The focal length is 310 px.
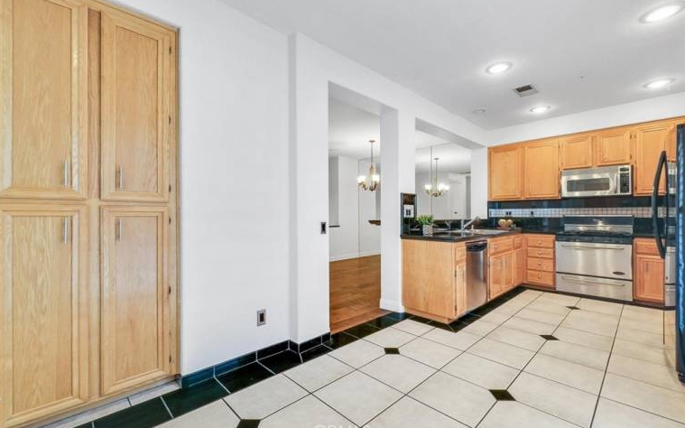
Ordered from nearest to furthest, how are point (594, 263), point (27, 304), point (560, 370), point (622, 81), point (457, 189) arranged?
point (27, 304)
point (560, 370)
point (622, 81)
point (594, 263)
point (457, 189)

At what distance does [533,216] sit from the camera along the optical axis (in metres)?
4.98

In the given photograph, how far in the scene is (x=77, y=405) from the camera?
167 cm

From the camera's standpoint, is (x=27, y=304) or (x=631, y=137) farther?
(x=631, y=137)

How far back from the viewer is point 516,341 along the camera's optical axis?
2.66 metres

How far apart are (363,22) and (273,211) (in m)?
1.62

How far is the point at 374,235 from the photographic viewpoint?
8.66 meters

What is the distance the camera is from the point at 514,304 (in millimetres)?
3762

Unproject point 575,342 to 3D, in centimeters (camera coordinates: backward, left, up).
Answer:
(-264, -200, -111)

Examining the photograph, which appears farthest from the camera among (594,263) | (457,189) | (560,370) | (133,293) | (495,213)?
(457,189)

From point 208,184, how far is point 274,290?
96cm

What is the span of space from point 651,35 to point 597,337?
8.50ft

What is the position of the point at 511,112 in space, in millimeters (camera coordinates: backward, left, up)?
(-4395, -2407, 1449)

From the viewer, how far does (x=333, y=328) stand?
298 cm

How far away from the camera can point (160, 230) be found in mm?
1941

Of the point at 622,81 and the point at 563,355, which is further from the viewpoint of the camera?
the point at 622,81

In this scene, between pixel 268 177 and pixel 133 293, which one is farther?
pixel 268 177

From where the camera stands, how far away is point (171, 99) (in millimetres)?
1982

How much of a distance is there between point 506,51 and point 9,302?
3853mm

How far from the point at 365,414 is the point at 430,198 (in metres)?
9.86

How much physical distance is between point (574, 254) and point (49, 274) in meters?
5.30

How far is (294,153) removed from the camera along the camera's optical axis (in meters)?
2.50

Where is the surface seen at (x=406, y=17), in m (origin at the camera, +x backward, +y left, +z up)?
(-2.31, -0.48, 1.47)
